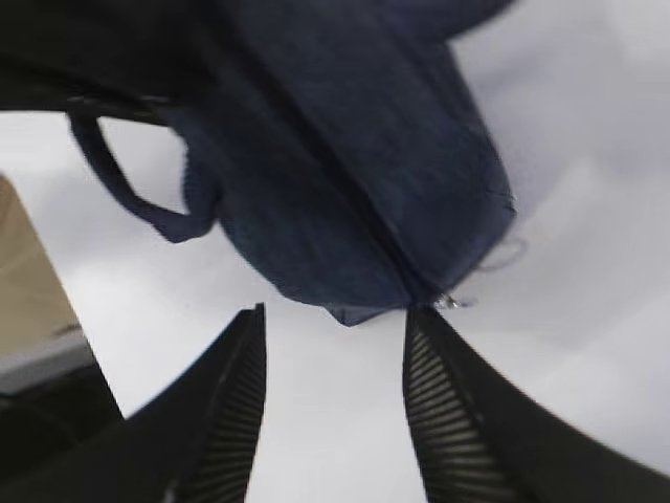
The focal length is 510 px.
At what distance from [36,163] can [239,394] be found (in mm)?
387

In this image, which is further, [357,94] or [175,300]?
[175,300]

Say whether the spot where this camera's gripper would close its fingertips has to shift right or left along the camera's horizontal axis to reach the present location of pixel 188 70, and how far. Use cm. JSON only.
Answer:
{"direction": "left", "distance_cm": 4.7}

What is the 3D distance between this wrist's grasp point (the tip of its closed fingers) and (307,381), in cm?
22.7

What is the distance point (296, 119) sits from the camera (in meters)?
0.165

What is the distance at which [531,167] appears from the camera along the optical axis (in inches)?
13.17

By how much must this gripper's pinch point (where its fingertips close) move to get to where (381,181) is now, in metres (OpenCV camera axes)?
(0.015, -0.041, 0.044)

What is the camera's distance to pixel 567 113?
13.26 inches

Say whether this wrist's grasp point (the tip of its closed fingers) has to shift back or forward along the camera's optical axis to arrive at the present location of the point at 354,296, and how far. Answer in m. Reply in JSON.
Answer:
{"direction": "forward", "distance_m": 0.060}

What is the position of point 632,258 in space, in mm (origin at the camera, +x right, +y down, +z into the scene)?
(178, 16, 313)

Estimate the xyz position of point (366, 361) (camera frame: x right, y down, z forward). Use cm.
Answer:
(1.9, 8.3, 33.1)

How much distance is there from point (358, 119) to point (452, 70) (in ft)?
0.104

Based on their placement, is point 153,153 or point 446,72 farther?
point 153,153

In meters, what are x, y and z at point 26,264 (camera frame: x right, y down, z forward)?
(-0.714, 0.076, 1.191)

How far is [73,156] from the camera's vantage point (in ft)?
1.308

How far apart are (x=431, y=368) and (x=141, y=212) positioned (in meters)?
0.181

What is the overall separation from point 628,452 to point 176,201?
330 millimetres

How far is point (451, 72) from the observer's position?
0.155 metres

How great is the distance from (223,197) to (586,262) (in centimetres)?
24.1

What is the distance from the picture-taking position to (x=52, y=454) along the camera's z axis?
0.627 m

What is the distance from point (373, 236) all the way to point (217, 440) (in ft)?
0.341

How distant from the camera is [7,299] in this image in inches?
46.88

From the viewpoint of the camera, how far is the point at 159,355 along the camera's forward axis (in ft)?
1.168

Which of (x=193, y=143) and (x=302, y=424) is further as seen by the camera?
(x=302, y=424)

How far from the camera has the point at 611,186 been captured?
0.324m
